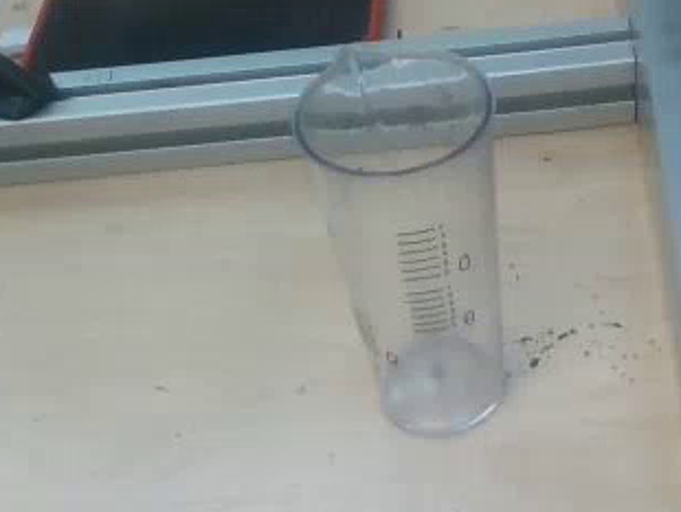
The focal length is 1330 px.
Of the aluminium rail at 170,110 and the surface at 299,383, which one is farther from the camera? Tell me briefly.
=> The aluminium rail at 170,110, by depth.
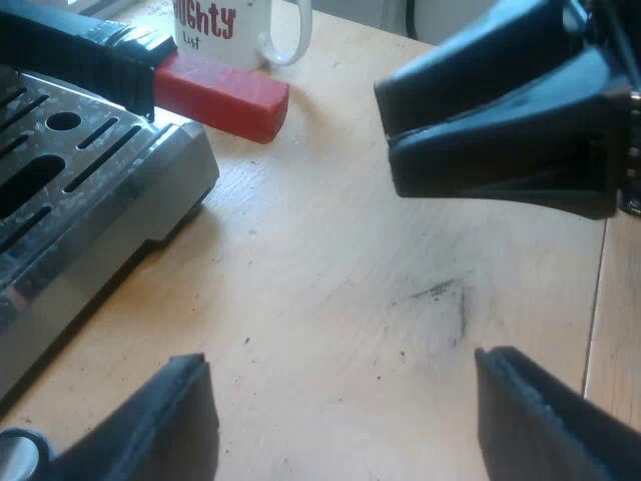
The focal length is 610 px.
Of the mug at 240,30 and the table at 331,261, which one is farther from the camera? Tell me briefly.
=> The mug, by depth.
